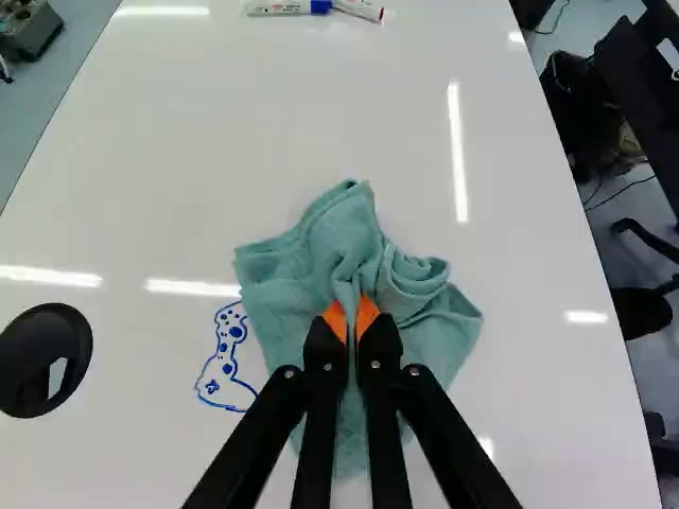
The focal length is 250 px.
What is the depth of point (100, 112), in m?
0.280
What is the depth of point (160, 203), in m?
0.246
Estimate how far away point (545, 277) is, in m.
0.243
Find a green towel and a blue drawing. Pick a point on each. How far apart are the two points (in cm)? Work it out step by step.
Green towel: pixel (441, 320), depth ~ 19.6 cm
Blue drawing: pixel (218, 387), depth ~ 19.7 cm
Difference in the image plane ~ 18.2 cm
Depth difference = 19.7 - 19.6 = 0.1 cm
Straight-line distance = sqrt(difference in the image plane**2 + depth difference**2) = sqrt(18.2**2 + 0.1**2) = 18.2 cm
